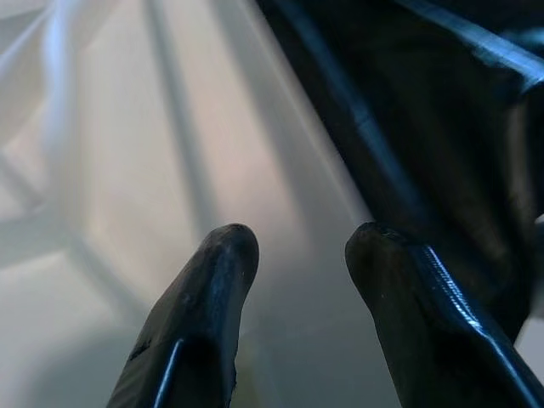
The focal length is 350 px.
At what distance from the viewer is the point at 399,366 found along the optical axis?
73mm

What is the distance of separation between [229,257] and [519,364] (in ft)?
0.186

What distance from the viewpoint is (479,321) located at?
0.192 feet

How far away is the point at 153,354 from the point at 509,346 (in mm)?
60

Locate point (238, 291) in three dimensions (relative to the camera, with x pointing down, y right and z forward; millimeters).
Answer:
(20, -9, 81)

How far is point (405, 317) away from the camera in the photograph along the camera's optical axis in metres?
0.068

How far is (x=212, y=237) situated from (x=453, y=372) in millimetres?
58

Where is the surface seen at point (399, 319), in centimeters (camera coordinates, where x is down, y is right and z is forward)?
(2.3, 2.5, 7.1)

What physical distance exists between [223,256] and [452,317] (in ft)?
0.153

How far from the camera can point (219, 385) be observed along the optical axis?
0.222 feet

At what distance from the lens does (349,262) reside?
0.102 meters

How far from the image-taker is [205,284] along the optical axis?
68 mm

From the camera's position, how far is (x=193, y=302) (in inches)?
2.53

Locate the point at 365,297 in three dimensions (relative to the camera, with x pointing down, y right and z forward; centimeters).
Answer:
(2.5, 2.4, 9.4)

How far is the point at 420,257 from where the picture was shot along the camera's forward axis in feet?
0.230

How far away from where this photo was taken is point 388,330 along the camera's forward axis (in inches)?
3.05
